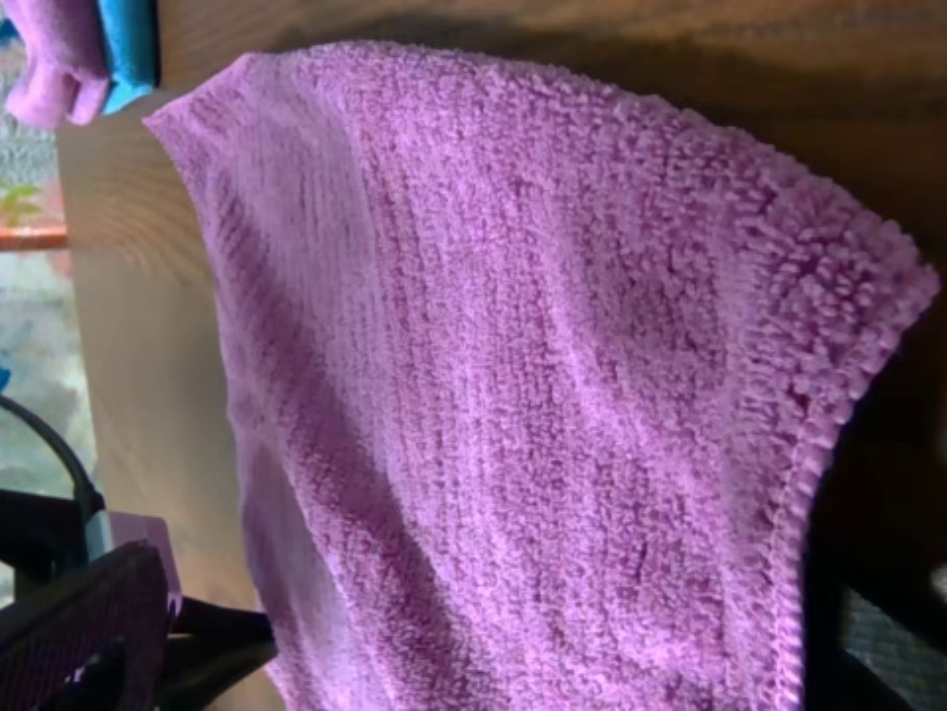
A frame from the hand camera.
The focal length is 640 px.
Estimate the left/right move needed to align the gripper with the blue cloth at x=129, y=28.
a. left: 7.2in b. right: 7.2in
a

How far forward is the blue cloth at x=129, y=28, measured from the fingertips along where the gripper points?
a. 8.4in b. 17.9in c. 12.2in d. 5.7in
c

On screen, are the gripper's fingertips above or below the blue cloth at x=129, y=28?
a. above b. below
b

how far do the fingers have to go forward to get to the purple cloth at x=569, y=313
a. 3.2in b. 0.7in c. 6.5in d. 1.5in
d

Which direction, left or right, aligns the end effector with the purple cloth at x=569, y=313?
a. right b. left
a

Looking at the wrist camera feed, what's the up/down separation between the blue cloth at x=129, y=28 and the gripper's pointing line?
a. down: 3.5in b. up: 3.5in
b

